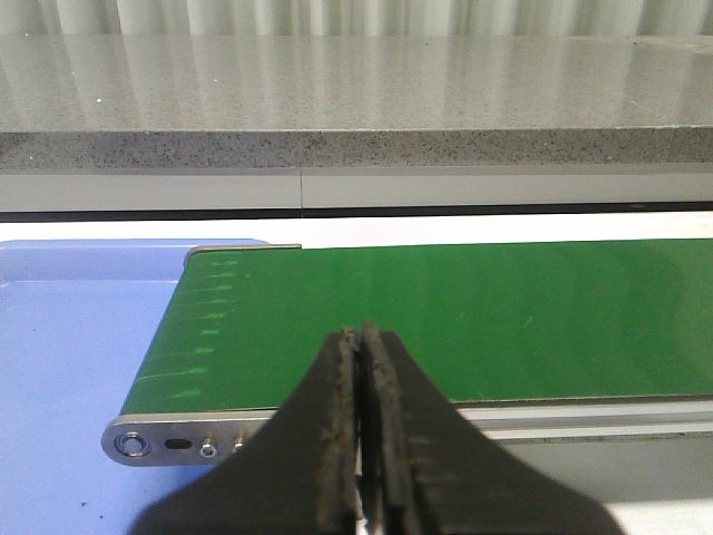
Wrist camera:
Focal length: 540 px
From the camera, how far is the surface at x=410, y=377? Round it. Around 9 cm
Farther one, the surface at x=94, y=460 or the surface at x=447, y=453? The surface at x=94, y=460
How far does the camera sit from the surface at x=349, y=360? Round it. Around 10 cm
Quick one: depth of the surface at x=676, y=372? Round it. Around 27 cm
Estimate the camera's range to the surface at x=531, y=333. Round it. Around 29 cm
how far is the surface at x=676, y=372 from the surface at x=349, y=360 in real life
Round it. Around 23 cm
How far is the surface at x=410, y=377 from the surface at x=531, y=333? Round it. Around 22 cm
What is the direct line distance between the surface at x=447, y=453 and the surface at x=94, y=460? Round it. Around 29 cm
